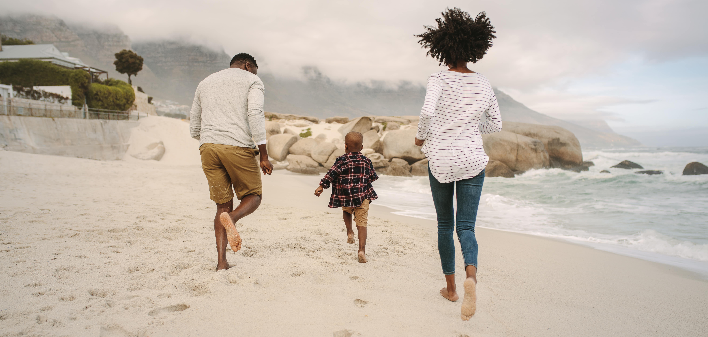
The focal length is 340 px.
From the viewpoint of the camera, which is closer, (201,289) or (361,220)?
(201,289)

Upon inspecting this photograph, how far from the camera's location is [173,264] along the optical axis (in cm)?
270

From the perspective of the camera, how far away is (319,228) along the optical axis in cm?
459

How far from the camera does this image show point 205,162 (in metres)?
2.59

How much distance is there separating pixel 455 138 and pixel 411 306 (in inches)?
46.0

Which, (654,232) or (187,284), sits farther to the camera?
(654,232)

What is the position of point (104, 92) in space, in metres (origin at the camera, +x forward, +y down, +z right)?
(19.81, -4.46, -14.71)

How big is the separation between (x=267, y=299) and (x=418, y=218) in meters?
4.51

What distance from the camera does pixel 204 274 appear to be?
2514 millimetres

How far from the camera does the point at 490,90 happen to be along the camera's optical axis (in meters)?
2.34

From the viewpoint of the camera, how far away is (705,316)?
2412 millimetres

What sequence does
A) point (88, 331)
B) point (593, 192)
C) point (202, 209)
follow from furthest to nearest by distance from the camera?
point (593, 192)
point (202, 209)
point (88, 331)

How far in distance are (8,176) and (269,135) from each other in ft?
45.9

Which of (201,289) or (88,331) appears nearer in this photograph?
(88,331)

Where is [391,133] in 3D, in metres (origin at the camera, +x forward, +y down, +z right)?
(17.94, -1.87, 2.03)

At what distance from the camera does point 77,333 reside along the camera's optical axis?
162 centimetres

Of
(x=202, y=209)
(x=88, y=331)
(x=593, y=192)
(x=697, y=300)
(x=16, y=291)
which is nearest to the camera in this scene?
(x=88, y=331)

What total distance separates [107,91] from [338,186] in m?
22.3

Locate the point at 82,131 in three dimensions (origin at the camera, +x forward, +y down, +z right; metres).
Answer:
(14.21, -1.57, -11.51)

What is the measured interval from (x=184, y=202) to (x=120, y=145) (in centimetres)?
1349

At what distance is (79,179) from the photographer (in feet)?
23.9

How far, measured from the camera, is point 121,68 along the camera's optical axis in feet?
94.4

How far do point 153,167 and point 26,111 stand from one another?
579 cm
